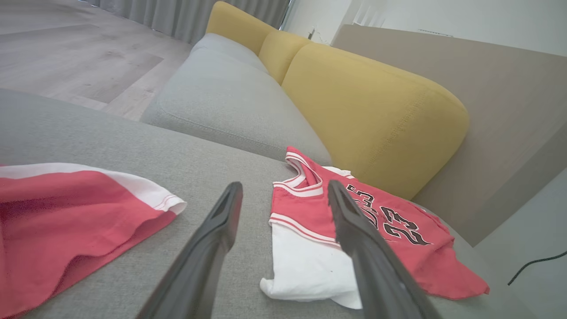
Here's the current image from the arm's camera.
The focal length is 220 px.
<question>From where this photo was taken, how far away is the spot at pixel <99, 87> in millimetres?</question>
<answer>about 1066 millimetres</answer>
<question>From where this photo was taken, how far away is the yellow backrest near <372, 115> in millimetres?</question>
<answer>about 673 millimetres</answer>
<question>From where this photo was taken, how far away is the spot at pixel <411, 157> in millimetres?</question>
<answer>about 651 millimetres</answer>
<question>From where this photo was taken, how far away is the spot at pixel <212, 232> in millimetres?</question>
<answer>about 75 millimetres</answer>
